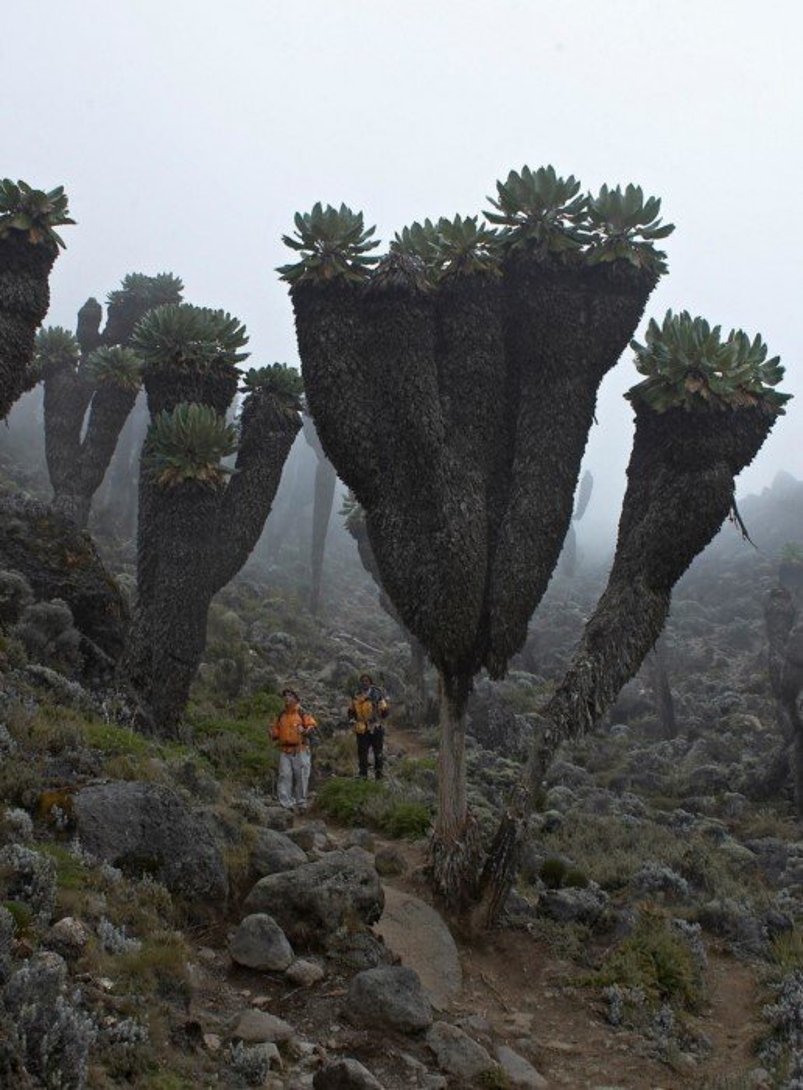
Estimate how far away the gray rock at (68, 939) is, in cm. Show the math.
Edges: (69, 916), (69, 958)
Physical span ≈ 26.3 cm
Span in the image = 958 − 916 = 42 px
Focal length ≈ 790 px
Depth = focal length × physical span / span in the image = 790 × 26.3 / 42 = 494.7 cm
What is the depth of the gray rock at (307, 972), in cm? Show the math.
Edges: (284, 972), (324, 972)
Physical span ≈ 31.3 cm
Span in the image = 324 − 284 = 40 px
Depth = focal length × physical span / span in the image = 790 × 31.3 / 40 = 618.2 cm
